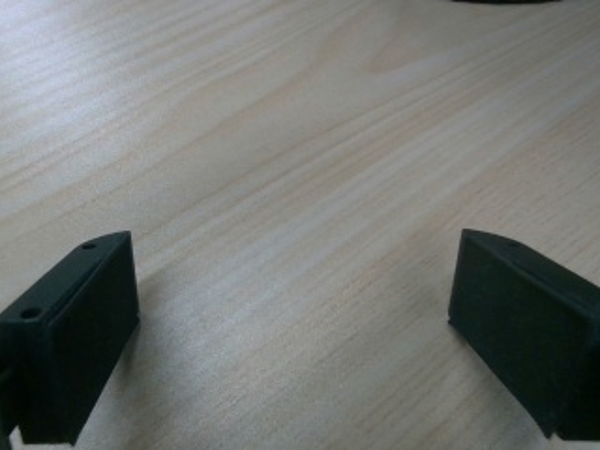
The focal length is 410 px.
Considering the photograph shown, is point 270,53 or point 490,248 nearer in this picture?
point 490,248

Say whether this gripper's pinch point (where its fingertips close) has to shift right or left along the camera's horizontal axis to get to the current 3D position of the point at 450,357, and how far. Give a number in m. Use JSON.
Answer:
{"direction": "right", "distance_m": 0.039}

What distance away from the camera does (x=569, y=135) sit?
0.476 ft

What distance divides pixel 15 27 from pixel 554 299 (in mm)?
199

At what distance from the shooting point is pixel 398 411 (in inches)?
3.85

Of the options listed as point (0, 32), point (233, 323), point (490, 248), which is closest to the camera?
point (490, 248)

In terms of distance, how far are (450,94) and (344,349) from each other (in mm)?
101

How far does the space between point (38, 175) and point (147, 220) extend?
0.132 ft

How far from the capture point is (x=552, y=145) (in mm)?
142

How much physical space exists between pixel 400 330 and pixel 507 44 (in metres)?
0.13

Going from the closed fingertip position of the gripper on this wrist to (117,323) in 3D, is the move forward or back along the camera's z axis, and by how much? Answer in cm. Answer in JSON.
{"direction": "back", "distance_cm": 3.7}

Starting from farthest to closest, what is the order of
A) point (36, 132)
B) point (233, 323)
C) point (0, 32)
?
point (0, 32) > point (36, 132) > point (233, 323)

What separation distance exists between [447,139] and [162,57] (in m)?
0.11

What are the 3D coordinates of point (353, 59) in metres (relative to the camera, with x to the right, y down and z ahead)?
(0.020, -0.063, 0.157)

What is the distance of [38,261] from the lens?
107mm

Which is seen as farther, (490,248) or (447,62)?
(447,62)

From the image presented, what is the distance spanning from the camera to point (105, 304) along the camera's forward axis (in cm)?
7.3

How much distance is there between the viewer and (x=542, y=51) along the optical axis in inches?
6.52

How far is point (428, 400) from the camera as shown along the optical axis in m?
0.10

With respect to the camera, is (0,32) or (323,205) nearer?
(323,205)

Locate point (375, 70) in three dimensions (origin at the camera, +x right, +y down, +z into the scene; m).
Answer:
(0.028, -0.058, 0.154)

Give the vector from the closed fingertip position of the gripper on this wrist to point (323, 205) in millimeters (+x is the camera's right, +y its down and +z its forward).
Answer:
(8, -13, 10)

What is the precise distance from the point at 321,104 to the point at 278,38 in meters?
0.04

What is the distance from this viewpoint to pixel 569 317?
0.217 ft

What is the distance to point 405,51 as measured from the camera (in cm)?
16.0

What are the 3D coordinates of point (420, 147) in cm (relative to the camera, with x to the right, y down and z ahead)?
(3.9, -2.6, 13.8)

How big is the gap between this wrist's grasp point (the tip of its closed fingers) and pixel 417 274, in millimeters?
34
